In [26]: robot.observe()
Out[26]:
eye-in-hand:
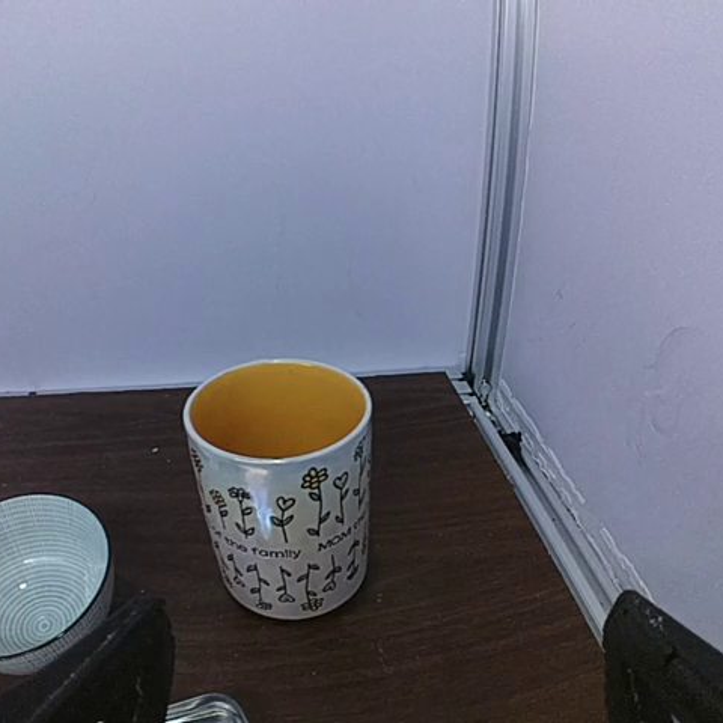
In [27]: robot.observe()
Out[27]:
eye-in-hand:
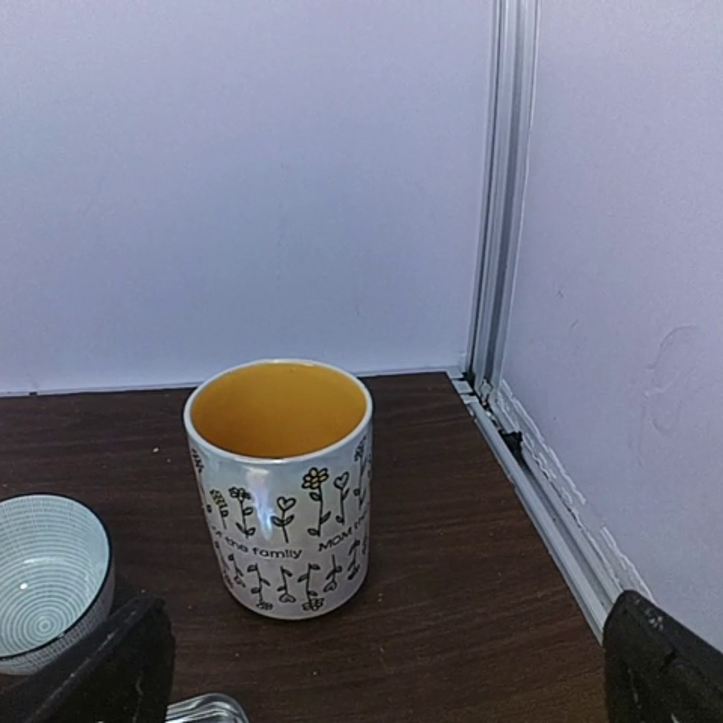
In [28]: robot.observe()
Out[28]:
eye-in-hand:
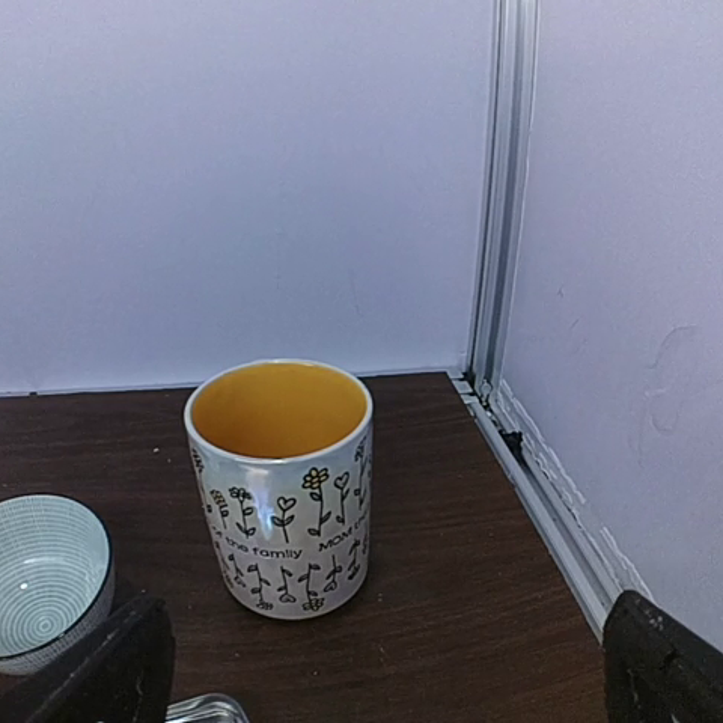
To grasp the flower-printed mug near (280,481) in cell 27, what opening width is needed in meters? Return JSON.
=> {"value_m": 0.080}
